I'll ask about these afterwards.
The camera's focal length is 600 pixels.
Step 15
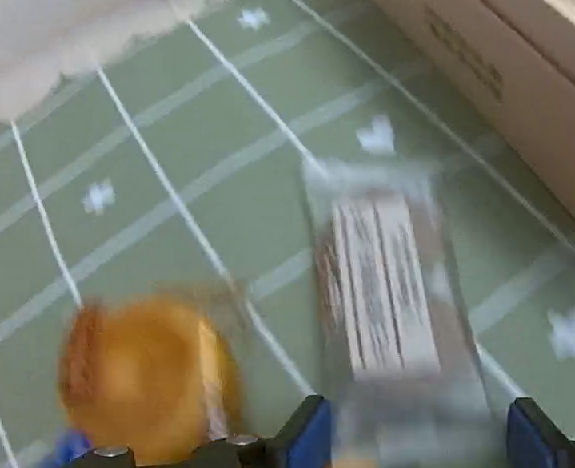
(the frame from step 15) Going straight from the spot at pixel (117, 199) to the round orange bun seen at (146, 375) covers 86 millimeters.
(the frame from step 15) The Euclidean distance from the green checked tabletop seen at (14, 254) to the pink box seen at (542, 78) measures 201 millimeters.
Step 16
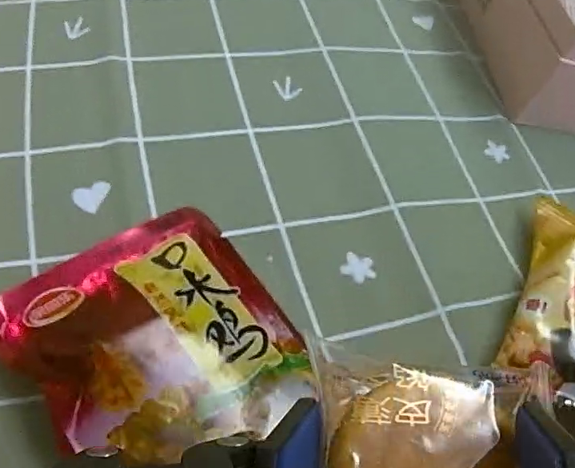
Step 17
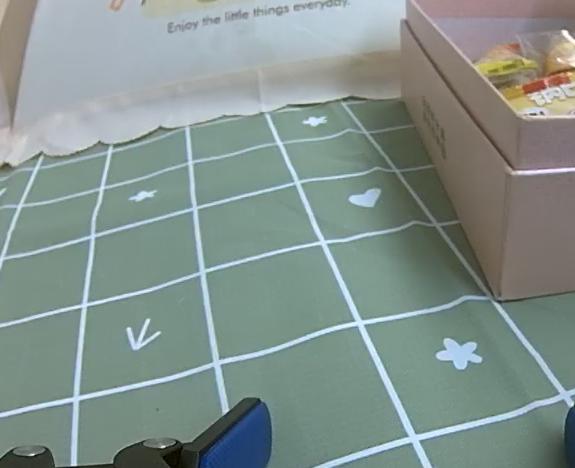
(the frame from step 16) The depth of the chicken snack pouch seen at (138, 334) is 179 millimeters.
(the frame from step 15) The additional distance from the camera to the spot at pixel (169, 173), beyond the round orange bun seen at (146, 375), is 64 millimeters.
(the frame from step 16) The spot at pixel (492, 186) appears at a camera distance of 272 millimeters.
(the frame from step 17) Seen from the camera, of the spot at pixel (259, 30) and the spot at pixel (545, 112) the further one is the spot at pixel (259, 30).
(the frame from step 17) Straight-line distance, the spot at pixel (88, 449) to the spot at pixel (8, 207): 187 millimeters.
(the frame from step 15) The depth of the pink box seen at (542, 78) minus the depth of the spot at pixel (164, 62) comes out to -99 millimeters.
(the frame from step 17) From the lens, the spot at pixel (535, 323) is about 183 millimeters away.
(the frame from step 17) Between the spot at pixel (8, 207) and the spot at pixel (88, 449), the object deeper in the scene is the spot at pixel (8, 207).
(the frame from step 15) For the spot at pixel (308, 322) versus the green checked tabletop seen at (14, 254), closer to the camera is the spot at pixel (308, 322).
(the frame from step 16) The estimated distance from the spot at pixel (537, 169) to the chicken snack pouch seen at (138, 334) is 216 millimeters.
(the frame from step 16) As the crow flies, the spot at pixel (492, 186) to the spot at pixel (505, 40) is 99 millimeters.
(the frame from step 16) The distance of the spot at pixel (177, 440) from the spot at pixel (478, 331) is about 126 millimeters.
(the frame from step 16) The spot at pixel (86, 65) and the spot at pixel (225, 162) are 83 millimeters apart.
